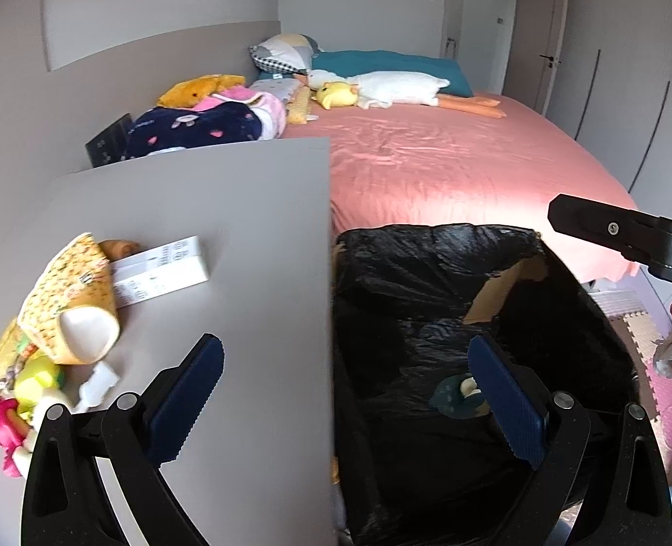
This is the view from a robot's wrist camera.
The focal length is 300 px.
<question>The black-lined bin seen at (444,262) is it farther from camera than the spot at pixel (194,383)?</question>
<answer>Yes.</answer>
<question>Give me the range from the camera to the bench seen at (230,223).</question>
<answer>266 mm.</answer>
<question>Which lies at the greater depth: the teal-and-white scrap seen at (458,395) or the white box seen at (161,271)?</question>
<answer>The teal-and-white scrap.</answer>
